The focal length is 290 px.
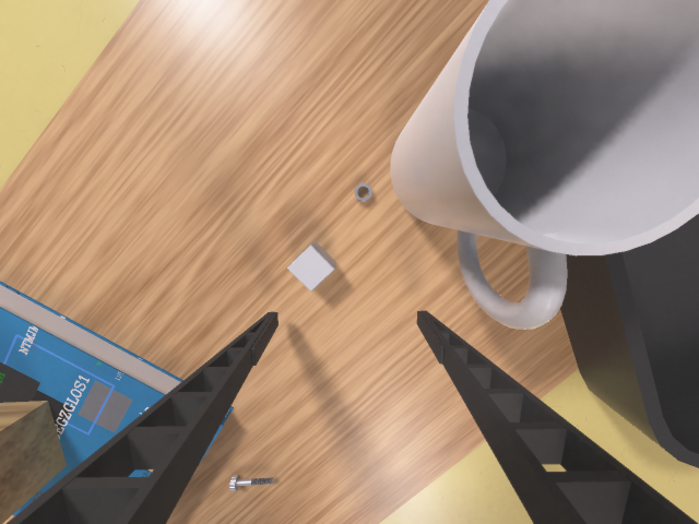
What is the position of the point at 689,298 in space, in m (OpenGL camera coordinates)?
(0.213, -0.023, -0.179)

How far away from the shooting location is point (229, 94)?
16.1 cm

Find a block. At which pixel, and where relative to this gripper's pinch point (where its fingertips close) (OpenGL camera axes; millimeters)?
(312,266), offset (-19, 31, 12)

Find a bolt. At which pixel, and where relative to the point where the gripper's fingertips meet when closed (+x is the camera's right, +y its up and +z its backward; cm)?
[250,481], offset (-7.0, -12.4, -3.2)

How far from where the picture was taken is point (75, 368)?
6.91 inches

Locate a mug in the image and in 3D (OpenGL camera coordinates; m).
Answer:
(557, 139), at (0.089, 0.052, -0.122)

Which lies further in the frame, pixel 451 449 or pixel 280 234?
pixel 451 449

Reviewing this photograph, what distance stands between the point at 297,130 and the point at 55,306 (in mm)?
194

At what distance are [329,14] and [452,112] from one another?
13.8cm

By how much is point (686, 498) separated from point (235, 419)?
1.114ft

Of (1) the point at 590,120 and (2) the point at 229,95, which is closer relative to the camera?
(1) the point at 590,120

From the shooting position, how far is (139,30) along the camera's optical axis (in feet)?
0.510

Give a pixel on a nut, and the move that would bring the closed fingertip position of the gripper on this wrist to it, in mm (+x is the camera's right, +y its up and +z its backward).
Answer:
[369,191], offset (13, 75, 6)

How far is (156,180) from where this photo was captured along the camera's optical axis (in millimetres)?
171

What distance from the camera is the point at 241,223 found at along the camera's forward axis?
0.575 ft

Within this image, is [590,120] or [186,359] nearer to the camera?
[590,120]

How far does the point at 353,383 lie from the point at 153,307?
14.1cm

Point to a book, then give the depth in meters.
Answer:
[74,378], 0.177 meters

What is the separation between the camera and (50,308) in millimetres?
187

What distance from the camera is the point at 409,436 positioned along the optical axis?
0.667 feet

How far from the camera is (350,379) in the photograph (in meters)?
0.195

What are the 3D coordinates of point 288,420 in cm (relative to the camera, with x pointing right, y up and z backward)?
(-4.3, -11.2, -20.2)
